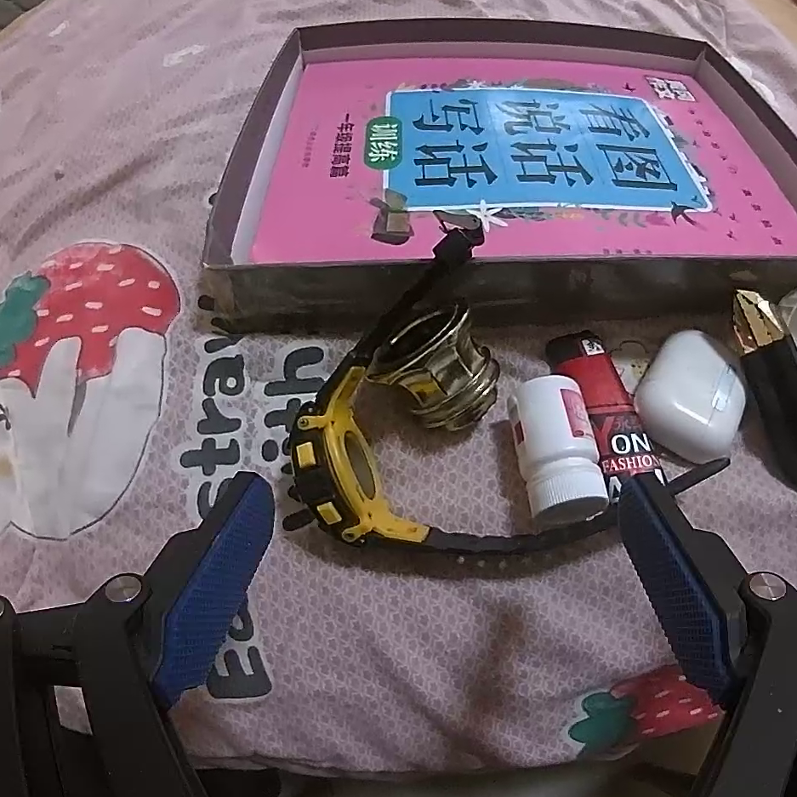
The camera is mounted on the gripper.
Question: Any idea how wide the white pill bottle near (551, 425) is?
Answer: About 2.6 cm.

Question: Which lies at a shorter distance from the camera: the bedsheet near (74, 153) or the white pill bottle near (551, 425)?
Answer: The white pill bottle, by the look of it.

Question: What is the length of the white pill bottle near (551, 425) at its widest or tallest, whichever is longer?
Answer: Around 5.1 cm, longest side.

